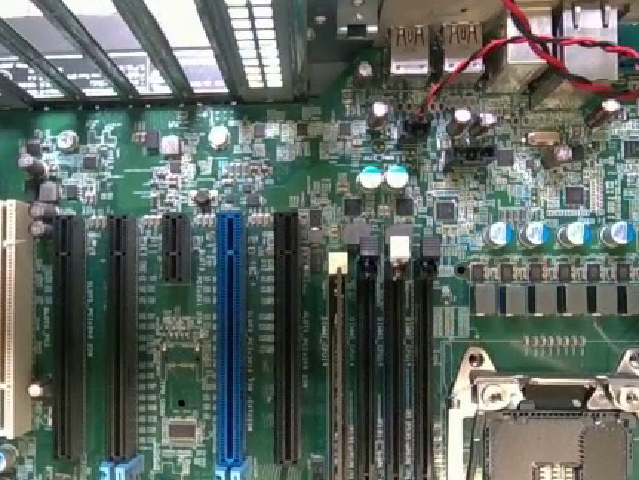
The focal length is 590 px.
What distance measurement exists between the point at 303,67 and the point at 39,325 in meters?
0.135

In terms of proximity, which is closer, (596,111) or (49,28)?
(49,28)

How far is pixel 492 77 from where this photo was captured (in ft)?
0.698

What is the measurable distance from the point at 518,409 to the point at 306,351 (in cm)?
7.8

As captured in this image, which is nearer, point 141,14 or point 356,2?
point 141,14

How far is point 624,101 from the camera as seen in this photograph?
0.738 ft

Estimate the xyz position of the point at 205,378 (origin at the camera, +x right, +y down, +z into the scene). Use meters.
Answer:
(-0.043, 0.052, 0.212)

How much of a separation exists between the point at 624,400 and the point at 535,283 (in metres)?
0.050

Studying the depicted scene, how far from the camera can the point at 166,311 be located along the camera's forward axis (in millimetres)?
214

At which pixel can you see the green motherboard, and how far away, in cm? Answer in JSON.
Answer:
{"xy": [183, 372], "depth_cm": 21.2}

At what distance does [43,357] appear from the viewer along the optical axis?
211 mm

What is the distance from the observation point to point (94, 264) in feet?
0.707

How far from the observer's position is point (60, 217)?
0.207 meters

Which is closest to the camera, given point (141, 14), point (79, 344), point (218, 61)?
point (141, 14)

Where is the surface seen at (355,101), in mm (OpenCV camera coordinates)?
(13, -51, 224)

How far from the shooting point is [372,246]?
199 mm

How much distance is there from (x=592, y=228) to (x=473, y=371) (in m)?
0.067

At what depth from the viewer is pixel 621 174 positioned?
222 mm
